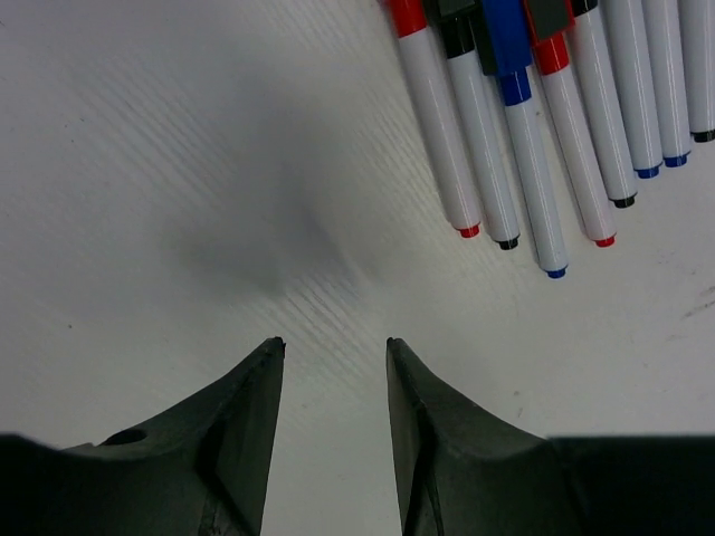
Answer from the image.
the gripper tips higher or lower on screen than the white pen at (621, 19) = Lower
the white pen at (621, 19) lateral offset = Right: 3.5 inches
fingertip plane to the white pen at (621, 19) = 2.7 inches
